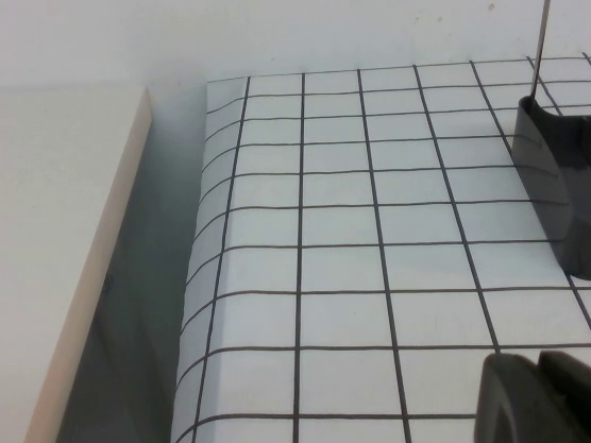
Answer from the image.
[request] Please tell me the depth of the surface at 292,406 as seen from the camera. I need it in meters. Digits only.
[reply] 0.293
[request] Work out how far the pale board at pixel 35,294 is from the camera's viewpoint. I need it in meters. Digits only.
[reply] 0.371
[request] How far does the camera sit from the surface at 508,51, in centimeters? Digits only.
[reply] 56.6
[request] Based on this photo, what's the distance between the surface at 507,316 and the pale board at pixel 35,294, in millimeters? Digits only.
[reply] 262
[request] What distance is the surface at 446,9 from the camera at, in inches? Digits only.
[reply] 21.5
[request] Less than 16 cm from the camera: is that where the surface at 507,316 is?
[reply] No
